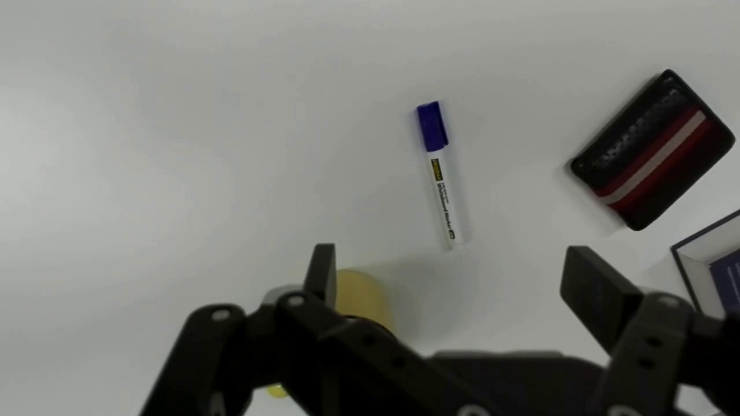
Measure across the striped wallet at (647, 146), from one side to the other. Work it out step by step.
True span: about 8.6 cm
Edge pixels: (617, 116), (689, 187)
Span in pixels = sqrt((689 - 617)^2 + (187 - 116)^2) = 101 px
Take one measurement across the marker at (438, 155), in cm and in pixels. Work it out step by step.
True span: about 12.9 cm
Edge pixels: (427, 103), (457, 246)
Span in pixels = sqrt((457 - 427)^2 + (246 - 103)^2) = 146 px
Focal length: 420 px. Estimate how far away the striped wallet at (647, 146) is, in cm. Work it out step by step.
Depth = focal length * true span / span in pixels = 420 * 8.6 / 101 = 35.8 cm
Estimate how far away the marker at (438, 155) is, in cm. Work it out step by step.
Depth = focal length * true span / span in pixels = 420 * 12.9 / 146 = 37.1 cm
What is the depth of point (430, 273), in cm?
40.1
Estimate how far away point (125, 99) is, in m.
0.33
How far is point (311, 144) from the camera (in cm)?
35.5
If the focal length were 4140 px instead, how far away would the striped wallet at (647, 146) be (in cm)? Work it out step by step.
Depth = focal length * true span / span in pixels = 4140 * 8.6 / 101 = 352.5 cm
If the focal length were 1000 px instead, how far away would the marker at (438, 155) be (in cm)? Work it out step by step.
Depth = focal length * true span / span in pixels = 1000 * 12.9 / 146 = 88.4 cm
